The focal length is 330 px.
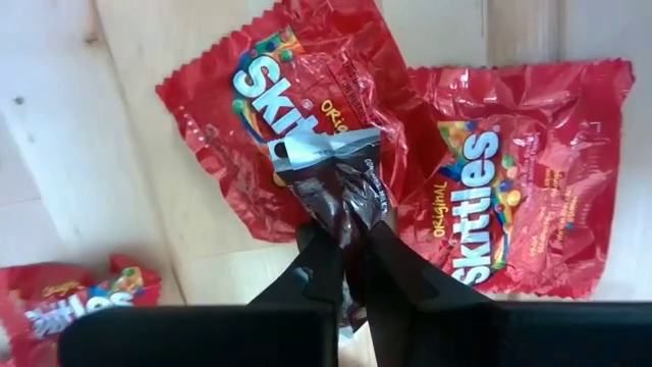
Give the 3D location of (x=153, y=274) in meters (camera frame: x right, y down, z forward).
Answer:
(-0.066, 0.036, 0.128)

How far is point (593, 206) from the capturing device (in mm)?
109

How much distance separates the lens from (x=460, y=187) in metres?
0.11

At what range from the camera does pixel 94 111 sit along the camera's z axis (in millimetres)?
114

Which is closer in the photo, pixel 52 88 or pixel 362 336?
pixel 52 88

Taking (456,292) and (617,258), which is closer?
(456,292)

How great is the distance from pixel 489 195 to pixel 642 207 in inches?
2.49

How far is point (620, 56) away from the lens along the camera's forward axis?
0.10 m

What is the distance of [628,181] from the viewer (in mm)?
117

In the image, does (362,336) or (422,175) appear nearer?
(422,175)

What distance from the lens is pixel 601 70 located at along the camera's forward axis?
0.10m

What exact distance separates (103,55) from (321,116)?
7.6cm

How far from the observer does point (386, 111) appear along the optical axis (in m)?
0.10

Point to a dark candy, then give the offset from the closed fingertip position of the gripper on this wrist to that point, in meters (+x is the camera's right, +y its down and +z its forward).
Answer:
(341, 184), offset (-0.006, -0.018, -0.019)

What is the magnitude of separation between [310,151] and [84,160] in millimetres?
89

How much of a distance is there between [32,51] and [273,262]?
4.29 inches

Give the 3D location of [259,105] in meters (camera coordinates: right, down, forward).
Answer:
(-0.019, -0.023, 0.099)

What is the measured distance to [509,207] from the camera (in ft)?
0.36
